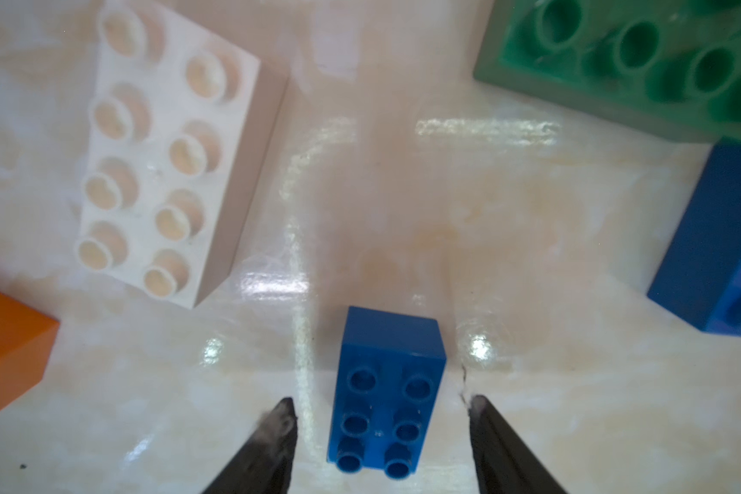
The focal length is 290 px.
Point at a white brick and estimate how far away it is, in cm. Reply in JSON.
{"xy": [166, 152], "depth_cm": 6.6}
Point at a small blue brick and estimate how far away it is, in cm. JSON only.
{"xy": [387, 393], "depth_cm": 8.3}
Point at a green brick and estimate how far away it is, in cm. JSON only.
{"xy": [663, 63], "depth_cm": 6.2}
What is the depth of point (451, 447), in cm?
12.5
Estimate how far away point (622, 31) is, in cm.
5.7
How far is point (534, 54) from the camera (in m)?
0.06
